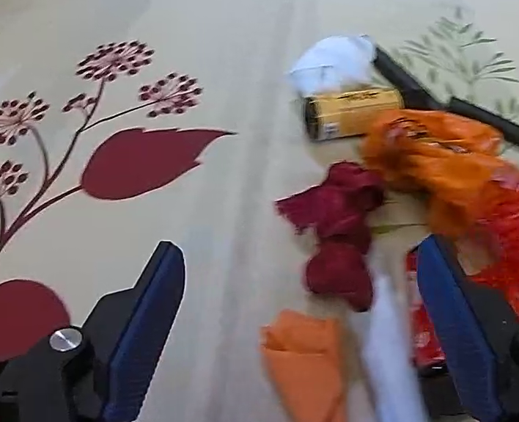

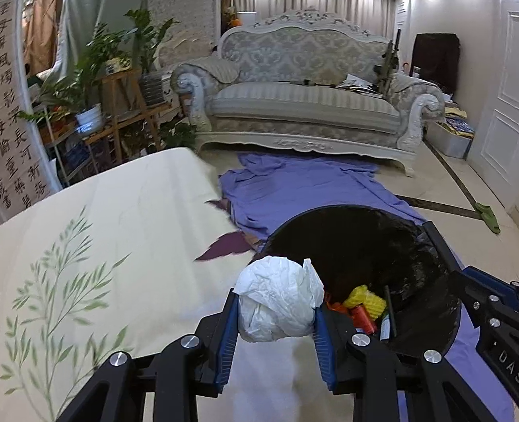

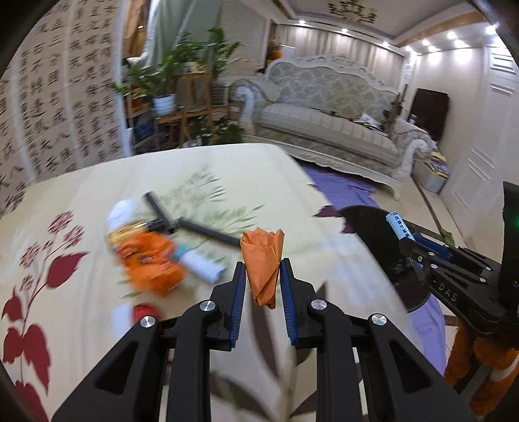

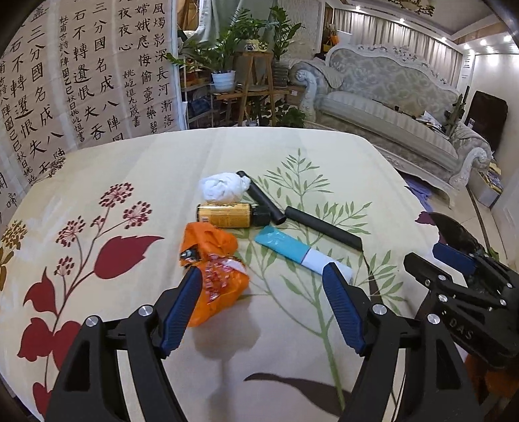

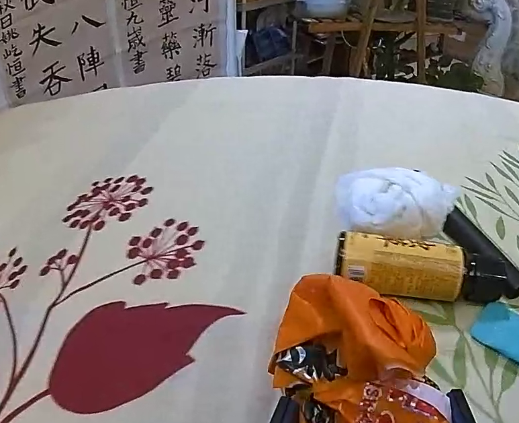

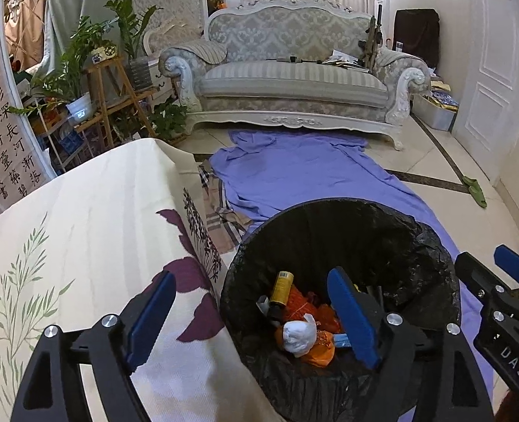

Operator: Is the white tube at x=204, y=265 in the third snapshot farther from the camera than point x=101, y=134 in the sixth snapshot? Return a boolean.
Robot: false
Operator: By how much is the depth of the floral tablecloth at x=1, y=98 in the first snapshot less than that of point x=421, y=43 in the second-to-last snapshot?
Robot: 959mm
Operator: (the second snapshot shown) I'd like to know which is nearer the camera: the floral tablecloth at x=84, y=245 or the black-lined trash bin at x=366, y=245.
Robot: the floral tablecloth
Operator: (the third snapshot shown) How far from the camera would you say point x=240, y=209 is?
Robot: 266mm
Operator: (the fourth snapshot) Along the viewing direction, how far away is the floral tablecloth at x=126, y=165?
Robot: 286mm
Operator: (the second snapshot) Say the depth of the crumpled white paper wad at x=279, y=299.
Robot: 95mm
